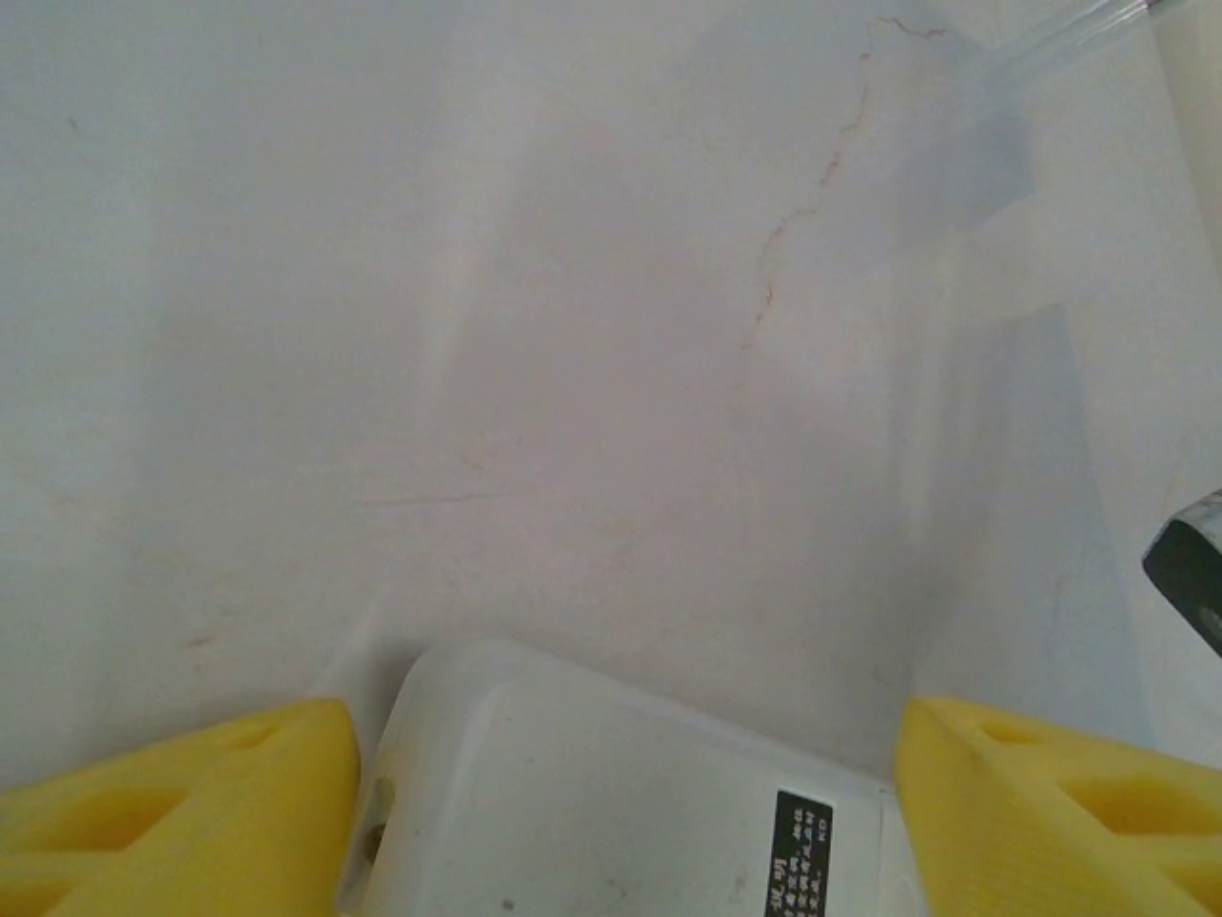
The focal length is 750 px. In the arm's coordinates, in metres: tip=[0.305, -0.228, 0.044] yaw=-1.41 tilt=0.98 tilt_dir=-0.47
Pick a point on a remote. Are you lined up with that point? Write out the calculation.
Remote: at (631, 824)
Where the gripper would land if lowered straight down: (571, 733)
Error right in the image ≈ 0.011 m
Error up in the image ≈ -0.013 m
Image right, in the arm's axes = (cos(yaw), sin(yaw)) = (cos(-1.41), sin(-1.41)) = (0.160, -0.987)
Image up, in the arm's axes = (-sin(yaw), cos(yaw)) = (0.987, 0.160)
Move = error right × image right + error up × image up = 0.011 × (0.160, -0.987) + (-0.013) × (0.987, 0.160) = (-0.011, -0.013) m
New position = tip + move = (0.305, -0.228) + (-0.011, -0.013) = (0.294, -0.241) m
Distance to move = √((-0.011)² + (-0.013)²) = 0.017 m
Lined up (within 0.02 m)? 0.017 < 0.02, so yes
